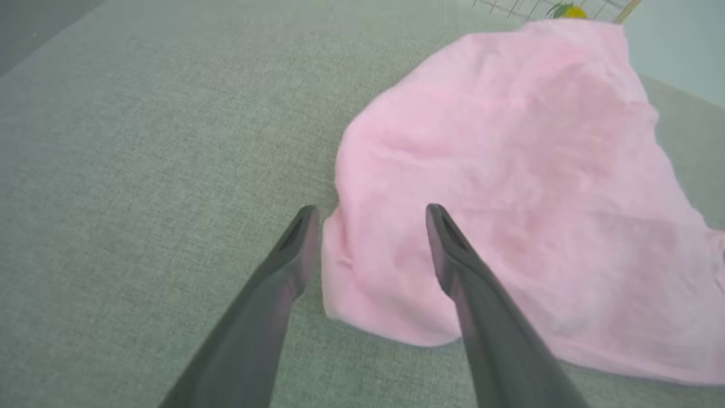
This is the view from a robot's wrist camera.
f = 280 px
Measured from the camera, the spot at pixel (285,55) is 21.3 cm away.
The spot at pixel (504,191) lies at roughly 14.5 cm from the camera.
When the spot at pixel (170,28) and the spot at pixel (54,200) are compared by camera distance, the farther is the spot at pixel (170,28).
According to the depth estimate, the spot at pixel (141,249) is 13.6 cm from the camera.
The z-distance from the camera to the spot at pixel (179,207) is 14.7 cm.
